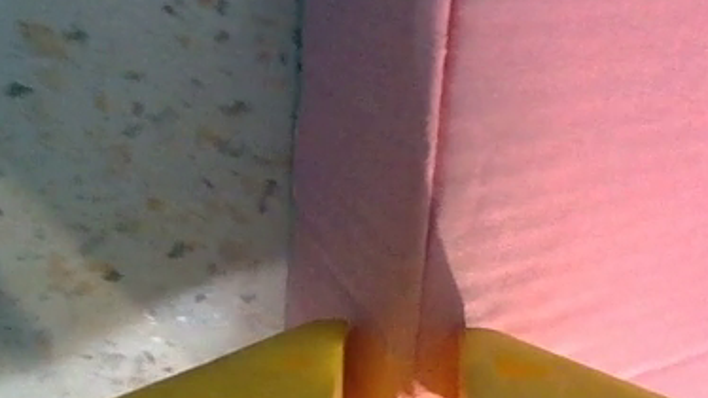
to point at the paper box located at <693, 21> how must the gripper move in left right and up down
right 4.1 centimeters / up 3.5 centimeters

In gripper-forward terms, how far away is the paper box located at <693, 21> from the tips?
3.1 centimeters

